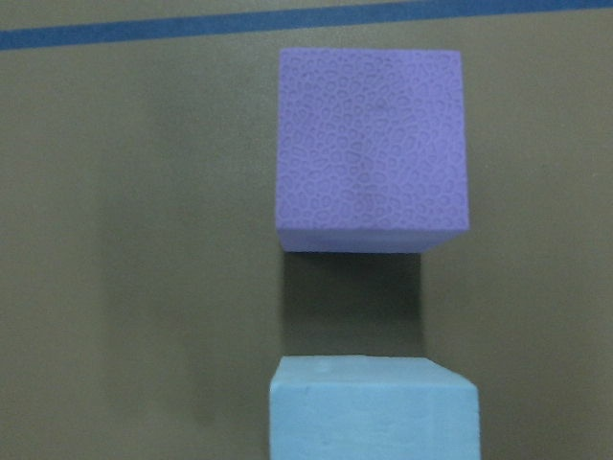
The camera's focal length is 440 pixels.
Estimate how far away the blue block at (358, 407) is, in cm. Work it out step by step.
Actual size ≈ 6.1 cm
Edge pixels: (270, 407), (477, 407)
Size in the image = 477 - 270 = 207 px
Depth = focal length * actual size / size in the image = 440 * 6.1 / 207 = 13.0 cm
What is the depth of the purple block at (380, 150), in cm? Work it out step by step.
Actual size ≈ 5.9 cm
Edge pixels: (277, 149), (464, 152)
Size in the image = sqrt((464 - 277)^2 + (152 - 149)^2) = 187 px
Depth = focal length * actual size / size in the image = 440 * 5.9 / 187 = 13.9 cm
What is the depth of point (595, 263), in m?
0.196
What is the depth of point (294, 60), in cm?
14.5
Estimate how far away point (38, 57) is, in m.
0.208
